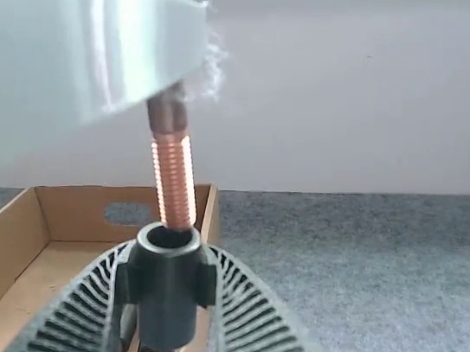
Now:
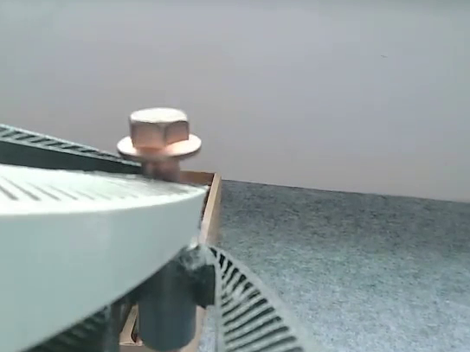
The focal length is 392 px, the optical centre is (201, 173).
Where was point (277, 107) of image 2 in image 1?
[269, 115]
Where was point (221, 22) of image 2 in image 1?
[207, 37]
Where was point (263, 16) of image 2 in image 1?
[247, 27]
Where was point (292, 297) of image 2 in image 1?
[297, 303]
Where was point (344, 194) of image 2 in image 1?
[343, 195]
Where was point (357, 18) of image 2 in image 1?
[340, 22]
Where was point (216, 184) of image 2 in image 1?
[214, 194]
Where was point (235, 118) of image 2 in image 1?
[229, 129]
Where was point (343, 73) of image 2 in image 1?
[331, 76]
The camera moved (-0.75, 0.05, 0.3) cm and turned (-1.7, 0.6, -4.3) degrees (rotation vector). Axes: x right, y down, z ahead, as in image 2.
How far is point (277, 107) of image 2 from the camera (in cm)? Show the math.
Match in image 1: (269, 115)
Lens distortion: small
Corrected for the turn = (269, 115) rotated by (1.7, -0.6, 4.3) degrees = (270, 108)
Disparity in x = 270 - 277 = -7 px, too small to triangulate
Depth: about 43.1 cm
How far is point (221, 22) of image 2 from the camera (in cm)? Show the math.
Match in image 1: (207, 37)
Lens distortion: small
Corrected for the turn = (207, 37) rotated by (1.7, -0.6, 4.3) degrees = (214, 25)
Disparity in x = 214 - 221 = -7 px, too small to triangulate
Depth: about 40.2 cm
